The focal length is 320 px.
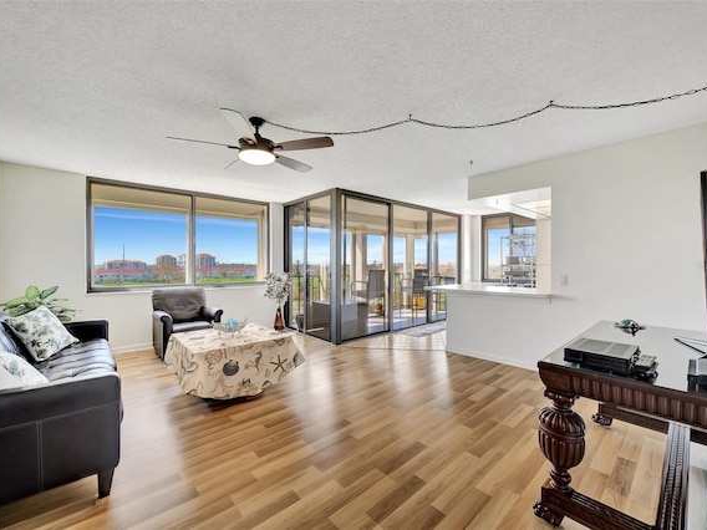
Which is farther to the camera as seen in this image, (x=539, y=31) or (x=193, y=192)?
(x=193, y=192)

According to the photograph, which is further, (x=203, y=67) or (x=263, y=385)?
(x=263, y=385)

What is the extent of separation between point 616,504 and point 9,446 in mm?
3054

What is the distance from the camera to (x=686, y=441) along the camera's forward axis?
6.36ft

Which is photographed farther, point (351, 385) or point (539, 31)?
point (351, 385)

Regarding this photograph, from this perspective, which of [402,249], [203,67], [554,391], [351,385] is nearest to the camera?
[554,391]

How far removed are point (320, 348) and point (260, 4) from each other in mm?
4135

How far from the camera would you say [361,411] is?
275cm

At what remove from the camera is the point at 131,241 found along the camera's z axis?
4753mm

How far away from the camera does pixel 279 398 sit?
2984mm

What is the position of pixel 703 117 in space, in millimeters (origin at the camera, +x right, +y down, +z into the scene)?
(2934, -1239, 2757)

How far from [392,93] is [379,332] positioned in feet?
14.0

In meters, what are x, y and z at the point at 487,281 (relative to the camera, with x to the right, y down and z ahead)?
(3.27, 0.41, 7.90)

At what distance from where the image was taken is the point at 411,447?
2.22 metres

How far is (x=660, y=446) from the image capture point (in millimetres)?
2241

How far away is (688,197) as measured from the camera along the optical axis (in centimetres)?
294

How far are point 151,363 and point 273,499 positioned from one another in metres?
3.10

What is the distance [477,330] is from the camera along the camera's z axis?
4420 millimetres

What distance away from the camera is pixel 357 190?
5305 mm

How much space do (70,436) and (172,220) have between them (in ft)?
13.6

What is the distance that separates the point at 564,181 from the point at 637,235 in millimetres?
902

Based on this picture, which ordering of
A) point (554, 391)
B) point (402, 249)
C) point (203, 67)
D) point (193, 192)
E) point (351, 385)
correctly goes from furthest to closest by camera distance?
1. point (402, 249)
2. point (193, 192)
3. point (351, 385)
4. point (203, 67)
5. point (554, 391)

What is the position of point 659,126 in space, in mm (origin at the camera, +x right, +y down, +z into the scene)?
(2710, -1236, 2908)
